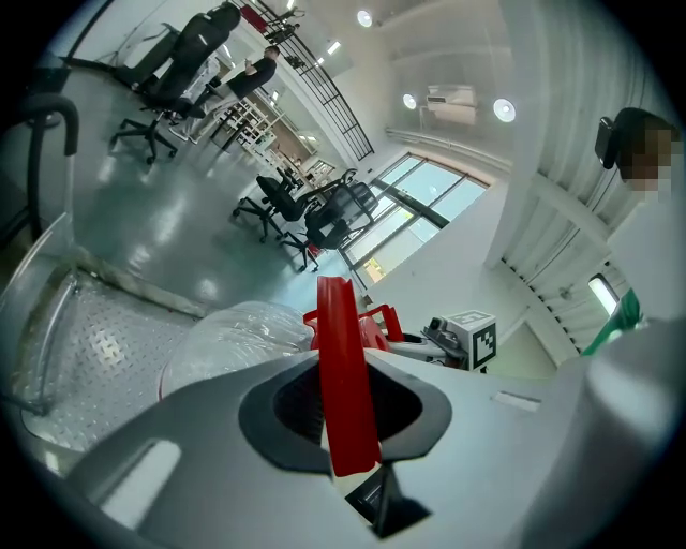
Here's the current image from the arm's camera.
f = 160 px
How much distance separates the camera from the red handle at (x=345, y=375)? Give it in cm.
about 7 cm
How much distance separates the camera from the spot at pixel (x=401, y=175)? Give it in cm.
about 491 cm
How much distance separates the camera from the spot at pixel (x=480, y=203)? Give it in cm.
about 280 cm
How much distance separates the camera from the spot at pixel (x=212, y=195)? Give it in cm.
about 122 cm
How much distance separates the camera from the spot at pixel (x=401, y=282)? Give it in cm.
about 326 cm
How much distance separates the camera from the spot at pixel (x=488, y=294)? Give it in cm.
about 228 cm
